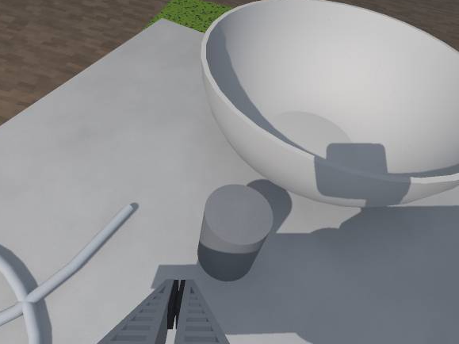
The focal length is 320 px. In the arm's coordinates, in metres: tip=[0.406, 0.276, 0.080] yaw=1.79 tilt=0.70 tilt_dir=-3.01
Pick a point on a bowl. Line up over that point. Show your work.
Bowl: at (335, 101)
Spot straight below the gripper: (178, 305)
Offset right in the picture ≈ 0.123 m
Offset up in the picture ≈ 0.166 m
Picture right, in the arm's axes = (cos(yaw), sin(yaw)) = (cos(1.79), sin(1.79)) = (-0.217, 0.976)
Picture up, in the arm's axes = (-sin(yaw), cos(yaw)) = (-0.976, -0.217)
Move = offset right · picture right + offset up · picture up = 0.123 · (-0.217, 0.976) + 0.166 · (-0.976, -0.217) = (-0.189, 0.084) m
New position = tip + move = (0.406, 0.276) + (-0.189, 0.084) = (0.217, 0.360) m
Distance to move = √((-0.189)² + 0.084²) = 0.207 m
Lined up before the move (within 0.02 m)? 0.207 ≥ 0.02, so no
